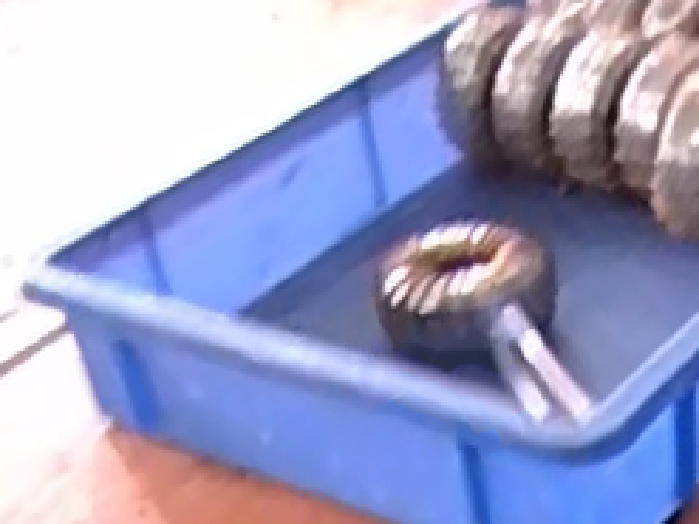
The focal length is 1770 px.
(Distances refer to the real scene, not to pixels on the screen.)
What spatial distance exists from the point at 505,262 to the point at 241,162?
5.37 inches

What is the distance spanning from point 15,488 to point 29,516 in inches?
0.69

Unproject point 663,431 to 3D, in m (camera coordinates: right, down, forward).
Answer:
(0.109, 0.059, 0.608)

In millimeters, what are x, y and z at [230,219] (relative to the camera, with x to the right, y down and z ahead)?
(-54, -20, 829)

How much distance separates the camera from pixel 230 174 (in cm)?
82.7

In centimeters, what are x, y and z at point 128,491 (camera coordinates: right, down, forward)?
(-9.0, 9.4, 74.6)

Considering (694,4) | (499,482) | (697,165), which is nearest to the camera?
(499,482)

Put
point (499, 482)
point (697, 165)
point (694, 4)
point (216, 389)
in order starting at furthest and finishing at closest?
1. point (694, 4)
2. point (697, 165)
3. point (216, 389)
4. point (499, 482)

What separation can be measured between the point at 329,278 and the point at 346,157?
6.1 cm

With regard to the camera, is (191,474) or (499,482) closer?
(499,482)

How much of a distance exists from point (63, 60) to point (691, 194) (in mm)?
578

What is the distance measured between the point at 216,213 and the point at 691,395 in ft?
0.923

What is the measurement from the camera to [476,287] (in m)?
0.763

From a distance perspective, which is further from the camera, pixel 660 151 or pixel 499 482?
pixel 660 151

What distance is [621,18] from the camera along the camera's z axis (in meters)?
0.899

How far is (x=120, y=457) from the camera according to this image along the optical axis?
2.498ft

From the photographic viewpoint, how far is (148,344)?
0.696 metres

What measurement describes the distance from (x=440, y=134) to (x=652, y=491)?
32.6cm

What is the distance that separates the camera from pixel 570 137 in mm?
861

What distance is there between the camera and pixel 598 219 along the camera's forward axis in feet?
2.785

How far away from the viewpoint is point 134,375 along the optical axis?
0.732 meters

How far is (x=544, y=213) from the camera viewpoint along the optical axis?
884mm

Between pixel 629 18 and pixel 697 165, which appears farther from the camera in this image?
pixel 629 18
